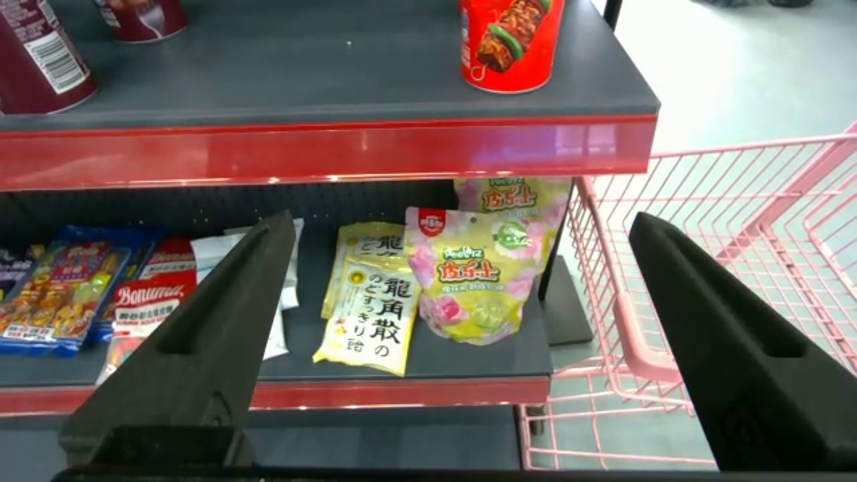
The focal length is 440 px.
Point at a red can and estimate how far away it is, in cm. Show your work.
Location: (510, 27)
Edges: (462, 46), (555, 46)
Size in pixels = 555 − 462 = 93 px
Physical size ≈ 6.1 cm
Distance from the camera = focal length × physical size / size in pixels = 440 × 6.1 / 93 = 28.9 cm
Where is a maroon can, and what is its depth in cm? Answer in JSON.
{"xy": [143, 20], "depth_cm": 37.8}
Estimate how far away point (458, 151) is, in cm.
30.1
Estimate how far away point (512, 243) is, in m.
0.53
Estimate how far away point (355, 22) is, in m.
0.41
